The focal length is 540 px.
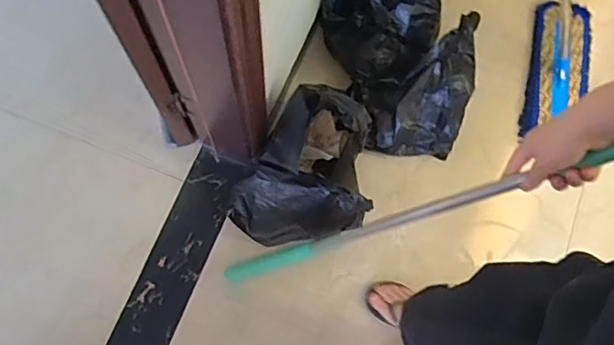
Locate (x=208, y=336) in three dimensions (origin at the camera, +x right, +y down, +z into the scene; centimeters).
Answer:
(-23.0, 38.4, 127.0)

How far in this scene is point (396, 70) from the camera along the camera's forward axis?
136.0 cm

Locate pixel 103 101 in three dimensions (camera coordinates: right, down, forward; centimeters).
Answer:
(-51.3, -17.8, 137.0)

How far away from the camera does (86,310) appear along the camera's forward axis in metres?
1.32

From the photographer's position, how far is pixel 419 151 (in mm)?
1396

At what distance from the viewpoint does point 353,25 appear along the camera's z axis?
1.36m

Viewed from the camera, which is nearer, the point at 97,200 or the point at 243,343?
the point at 243,343

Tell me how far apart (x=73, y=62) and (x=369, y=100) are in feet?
2.38

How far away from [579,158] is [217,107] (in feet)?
2.19

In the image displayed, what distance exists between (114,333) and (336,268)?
55.0cm

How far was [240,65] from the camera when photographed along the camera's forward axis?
873 millimetres

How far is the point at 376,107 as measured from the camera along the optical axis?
1.35 meters

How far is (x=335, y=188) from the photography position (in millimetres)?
1091

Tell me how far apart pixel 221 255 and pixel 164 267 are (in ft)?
0.50

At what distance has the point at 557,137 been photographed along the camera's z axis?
0.57 meters

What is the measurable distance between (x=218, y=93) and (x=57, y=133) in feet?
2.19

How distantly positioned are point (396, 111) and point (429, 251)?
35.8 centimetres

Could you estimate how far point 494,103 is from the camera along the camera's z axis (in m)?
1.46

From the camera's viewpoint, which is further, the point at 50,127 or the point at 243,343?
the point at 50,127

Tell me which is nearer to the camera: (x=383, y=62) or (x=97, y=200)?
(x=383, y=62)

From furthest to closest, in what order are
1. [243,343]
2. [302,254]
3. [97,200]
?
[97,200] → [243,343] → [302,254]

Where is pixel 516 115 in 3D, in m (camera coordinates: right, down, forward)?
(0.564, -0.153, 1.460)

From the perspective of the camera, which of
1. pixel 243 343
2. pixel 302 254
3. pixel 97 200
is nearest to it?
pixel 302 254
